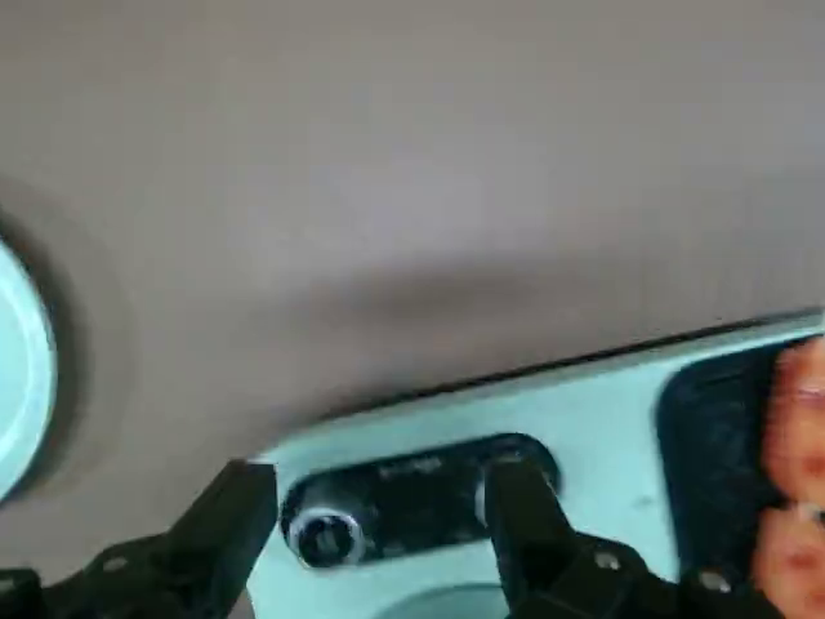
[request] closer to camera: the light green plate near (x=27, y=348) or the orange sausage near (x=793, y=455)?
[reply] orange sausage
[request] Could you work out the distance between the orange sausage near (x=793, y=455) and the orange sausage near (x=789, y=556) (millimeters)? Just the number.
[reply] 46
